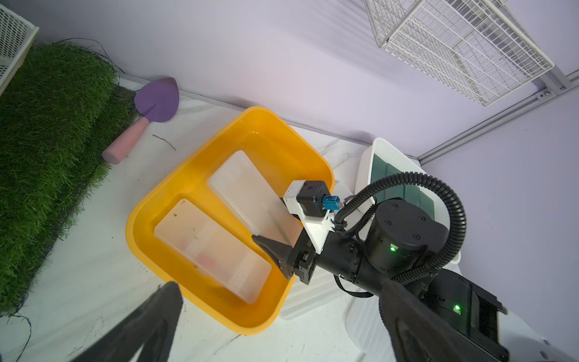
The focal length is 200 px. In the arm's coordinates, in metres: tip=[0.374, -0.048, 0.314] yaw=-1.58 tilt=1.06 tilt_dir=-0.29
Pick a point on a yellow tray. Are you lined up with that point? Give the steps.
Yellow tray: at (286, 160)
Spot straight below the gripper: (210, 301)
Error right in the picture ≈ 0.142 m
Error up in the picture ≈ 0.288 m
Picture right, in the arm's axes = (cos(yaw), sin(yaw)) = (cos(-1.58), sin(-1.58)) = (-0.009, -1.000)
Picture up, in the arm's axes = (-sin(yaw), cos(yaw)) = (1.000, -0.009)
Move = error right × picture right + error up × picture up = 0.142 × (-0.009, -1.000) + 0.288 × (1.000, -0.009) = (0.287, -0.145) m
Target = tip + move = (0.374, -0.048) + (0.287, -0.145) = (0.661, -0.193) m
Distance to move = √(0.287² + (-0.145)²) = 0.322 m
Lined up (within 0.02 m)? 0.322 ≥ 0.02, so no
